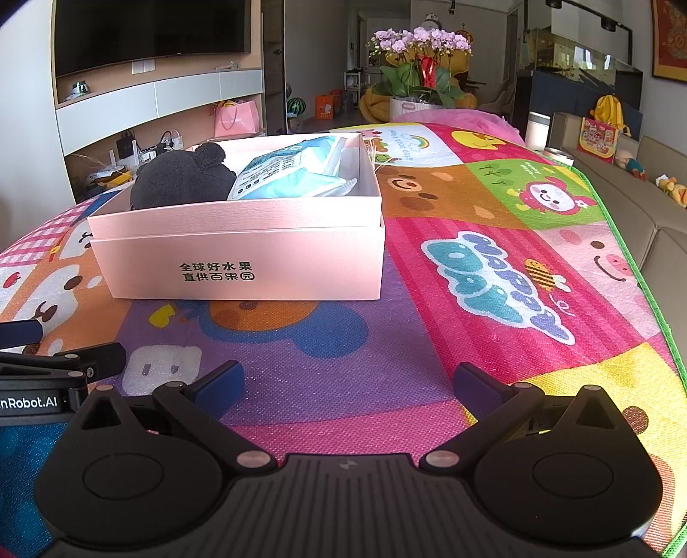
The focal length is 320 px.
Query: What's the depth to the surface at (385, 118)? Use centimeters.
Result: 165.9 centimeters
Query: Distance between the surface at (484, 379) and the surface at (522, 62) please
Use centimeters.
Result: 270.1 centimeters
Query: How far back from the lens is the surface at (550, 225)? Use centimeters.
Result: 33.5 centimeters
